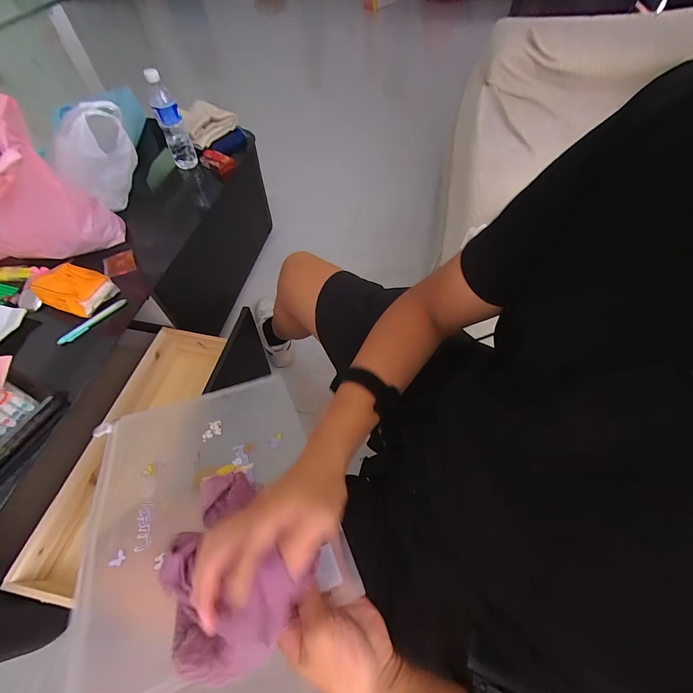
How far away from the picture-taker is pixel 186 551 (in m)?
0.306

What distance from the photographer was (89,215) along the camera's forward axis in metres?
0.699

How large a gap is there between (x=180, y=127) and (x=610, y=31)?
3.773ft

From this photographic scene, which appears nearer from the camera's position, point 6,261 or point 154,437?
point 154,437

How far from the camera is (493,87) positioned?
3.212 feet

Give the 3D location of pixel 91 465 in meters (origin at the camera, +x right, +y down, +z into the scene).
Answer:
(-0.517, 0.240, 0.676)

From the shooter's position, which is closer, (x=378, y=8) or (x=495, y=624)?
(x=495, y=624)

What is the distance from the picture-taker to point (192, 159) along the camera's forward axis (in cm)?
89.8

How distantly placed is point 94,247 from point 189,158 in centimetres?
35.3

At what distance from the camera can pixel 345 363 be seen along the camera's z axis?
0.610 meters

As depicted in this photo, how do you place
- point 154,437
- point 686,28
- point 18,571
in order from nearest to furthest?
point 154,437, point 18,571, point 686,28

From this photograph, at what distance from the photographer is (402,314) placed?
397 millimetres

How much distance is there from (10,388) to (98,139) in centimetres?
52.4

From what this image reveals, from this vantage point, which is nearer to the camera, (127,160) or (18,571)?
(18,571)

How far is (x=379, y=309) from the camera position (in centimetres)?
56.6

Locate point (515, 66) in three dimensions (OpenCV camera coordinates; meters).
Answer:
(0.481, -0.795, 0.947)

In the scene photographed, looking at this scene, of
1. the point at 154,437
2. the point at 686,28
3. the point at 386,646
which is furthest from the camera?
the point at 686,28

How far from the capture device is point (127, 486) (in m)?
0.432

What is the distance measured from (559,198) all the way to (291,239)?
1.069 meters

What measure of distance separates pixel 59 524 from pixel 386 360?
70.1 cm

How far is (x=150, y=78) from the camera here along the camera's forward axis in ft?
2.426

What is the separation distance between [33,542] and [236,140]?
986mm

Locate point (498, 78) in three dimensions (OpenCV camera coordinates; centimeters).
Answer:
(43.4, -76.9, 95.7)
